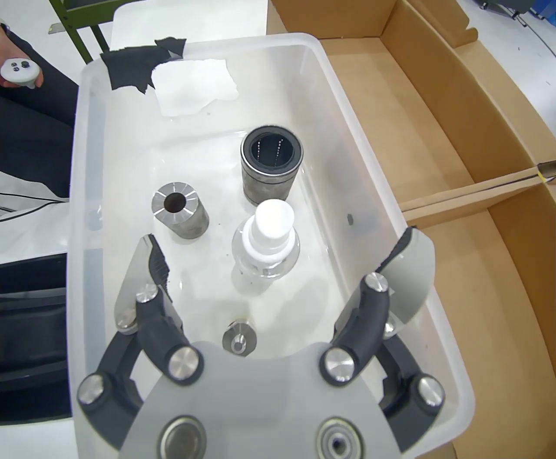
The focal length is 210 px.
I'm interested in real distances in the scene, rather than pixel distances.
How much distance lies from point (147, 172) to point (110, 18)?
30.66 inches

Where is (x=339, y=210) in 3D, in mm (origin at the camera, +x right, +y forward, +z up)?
(62, 186, 9)

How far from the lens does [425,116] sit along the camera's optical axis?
28.2cm

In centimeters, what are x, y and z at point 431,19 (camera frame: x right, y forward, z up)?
(27.7, 31.4, 34.0)

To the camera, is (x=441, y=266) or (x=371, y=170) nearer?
(x=371, y=170)

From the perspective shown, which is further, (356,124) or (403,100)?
(403,100)

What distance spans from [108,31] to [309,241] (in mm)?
1645

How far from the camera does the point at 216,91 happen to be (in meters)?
0.20

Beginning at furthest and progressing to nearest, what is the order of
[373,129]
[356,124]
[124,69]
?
[373,129] → [124,69] → [356,124]

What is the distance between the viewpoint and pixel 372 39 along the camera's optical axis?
1.096 ft

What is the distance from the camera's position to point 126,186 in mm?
216

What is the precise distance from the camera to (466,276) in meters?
0.21

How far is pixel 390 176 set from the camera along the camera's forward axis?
24.7 cm

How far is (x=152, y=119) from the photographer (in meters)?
0.22

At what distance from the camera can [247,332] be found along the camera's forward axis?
0.483 ft

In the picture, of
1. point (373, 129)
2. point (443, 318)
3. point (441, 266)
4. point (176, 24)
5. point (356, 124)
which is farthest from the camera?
point (176, 24)

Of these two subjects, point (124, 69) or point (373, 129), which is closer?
point (124, 69)

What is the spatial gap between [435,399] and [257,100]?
249 mm

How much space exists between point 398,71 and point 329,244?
311mm

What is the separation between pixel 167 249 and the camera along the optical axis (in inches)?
8.16

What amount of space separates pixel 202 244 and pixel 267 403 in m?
0.18

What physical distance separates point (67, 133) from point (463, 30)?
2.837 feet

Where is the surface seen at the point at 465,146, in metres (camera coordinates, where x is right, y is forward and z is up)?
(0.257, 0.253, 0.095)
